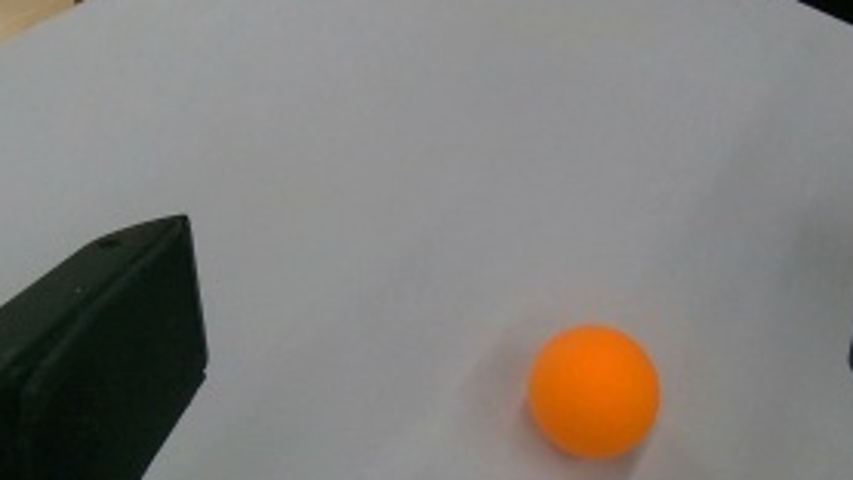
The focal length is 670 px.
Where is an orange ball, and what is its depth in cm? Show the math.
Pixel: (592, 380)
Edge pixels: (592, 327), (592, 456)
Size in the image = 456 − 327 = 129 px
Real size ≈ 3.8 cm
Distance = focal length × real size / size in the image = 670 × 3.8 / 129 = 19.7 cm
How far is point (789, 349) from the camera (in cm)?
25.1
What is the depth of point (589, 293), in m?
0.254
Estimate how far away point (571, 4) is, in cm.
36.5
